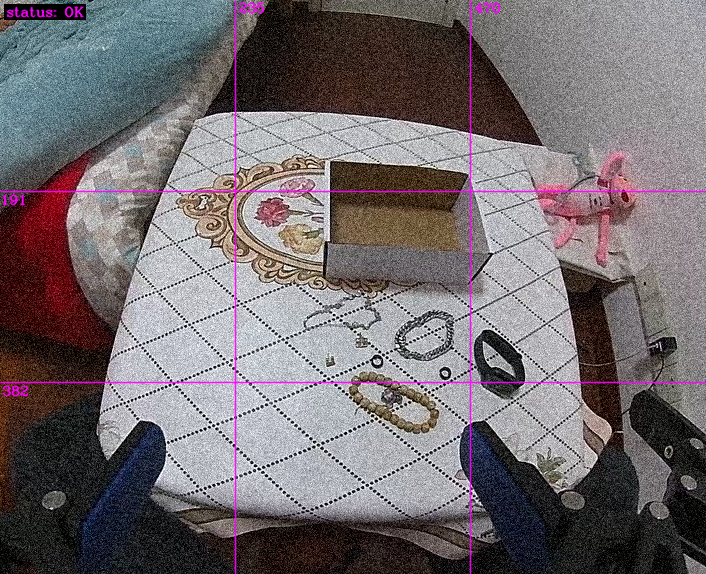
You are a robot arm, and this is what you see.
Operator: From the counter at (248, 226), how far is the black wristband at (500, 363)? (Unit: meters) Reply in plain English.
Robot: About 0.347 metres.
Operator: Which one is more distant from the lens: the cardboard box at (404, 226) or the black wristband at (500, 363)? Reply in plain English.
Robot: That would be the cardboard box.
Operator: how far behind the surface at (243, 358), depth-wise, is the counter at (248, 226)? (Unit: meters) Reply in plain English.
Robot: That's about 0.077 metres.
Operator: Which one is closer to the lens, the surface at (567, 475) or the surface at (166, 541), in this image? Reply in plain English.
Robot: Looks like the surface at (166, 541).
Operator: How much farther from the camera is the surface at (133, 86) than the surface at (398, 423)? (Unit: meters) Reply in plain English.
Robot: Around 0.087 metres deeper.
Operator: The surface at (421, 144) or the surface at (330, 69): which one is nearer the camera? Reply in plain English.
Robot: The surface at (421, 144), it seems.
